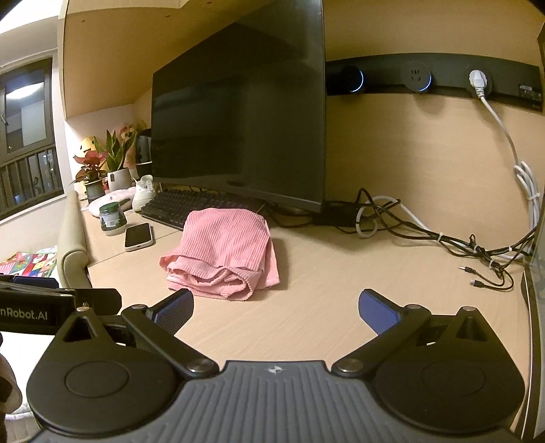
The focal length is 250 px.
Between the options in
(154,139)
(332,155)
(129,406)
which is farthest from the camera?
(154,139)

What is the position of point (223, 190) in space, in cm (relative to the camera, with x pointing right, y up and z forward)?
(-12.7, 11.3, 58.6)

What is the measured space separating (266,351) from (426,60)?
552mm

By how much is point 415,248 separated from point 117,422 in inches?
20.08

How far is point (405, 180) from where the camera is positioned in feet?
1.572

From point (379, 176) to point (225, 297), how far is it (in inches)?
16.14

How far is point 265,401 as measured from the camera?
0.148 ft

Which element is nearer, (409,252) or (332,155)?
(409,252)

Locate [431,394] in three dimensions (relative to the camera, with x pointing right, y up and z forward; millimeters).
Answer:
(34, -34, 40)

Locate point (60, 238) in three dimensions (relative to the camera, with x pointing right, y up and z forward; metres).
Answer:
(-0.616, -0.001, 0.524)

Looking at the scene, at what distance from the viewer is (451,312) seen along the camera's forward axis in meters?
0.281

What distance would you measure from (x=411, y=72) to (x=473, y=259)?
37.5 centimetres

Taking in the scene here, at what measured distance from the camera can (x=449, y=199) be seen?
419 millimetres

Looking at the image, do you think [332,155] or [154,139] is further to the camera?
[154,139]

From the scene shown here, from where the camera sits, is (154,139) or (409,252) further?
(154,139)

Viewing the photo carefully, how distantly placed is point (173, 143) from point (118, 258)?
1.276 ft

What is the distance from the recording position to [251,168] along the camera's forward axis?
0.498m

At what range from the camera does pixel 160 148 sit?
75.7 cm

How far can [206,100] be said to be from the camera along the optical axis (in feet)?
1.766

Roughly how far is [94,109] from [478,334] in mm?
1951

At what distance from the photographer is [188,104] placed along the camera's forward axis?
59.2 cm

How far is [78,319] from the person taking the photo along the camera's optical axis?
6.7 cm

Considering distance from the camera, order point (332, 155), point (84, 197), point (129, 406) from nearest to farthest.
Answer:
point (129, 406), point (332, 155), point (84, 197)
